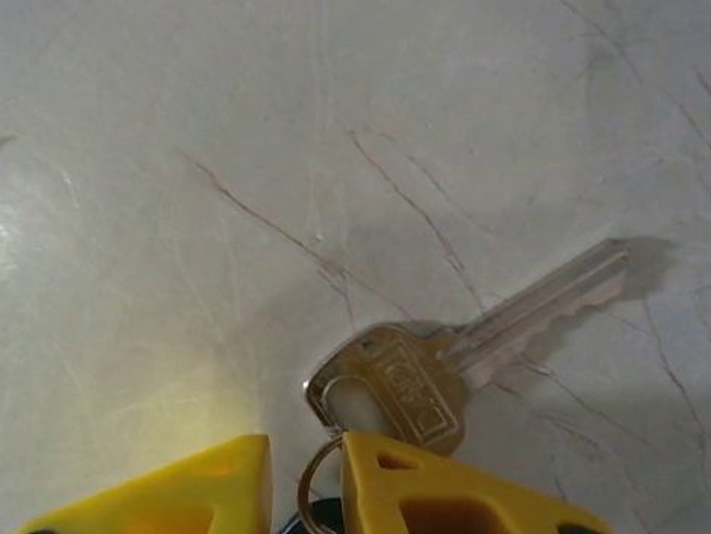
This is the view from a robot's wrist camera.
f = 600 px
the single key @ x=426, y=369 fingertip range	2.4 centimetres
